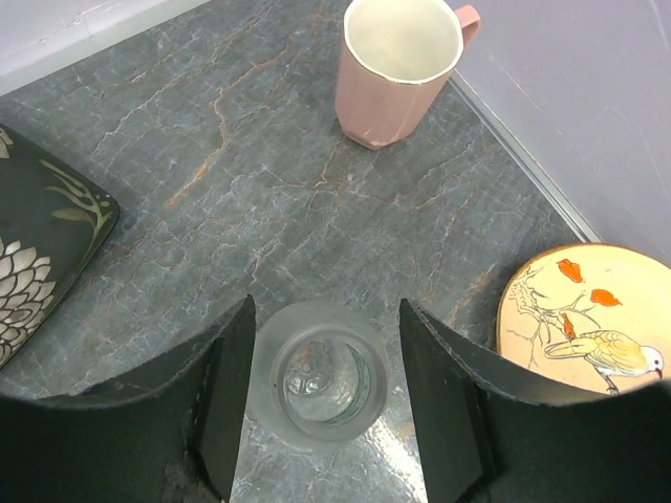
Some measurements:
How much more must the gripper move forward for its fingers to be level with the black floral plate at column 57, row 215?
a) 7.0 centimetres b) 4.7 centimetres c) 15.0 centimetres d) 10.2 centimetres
c
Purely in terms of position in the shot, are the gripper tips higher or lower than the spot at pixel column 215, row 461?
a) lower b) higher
b
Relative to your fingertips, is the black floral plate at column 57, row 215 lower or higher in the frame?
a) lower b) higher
b
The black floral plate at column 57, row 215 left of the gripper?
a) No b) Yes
b
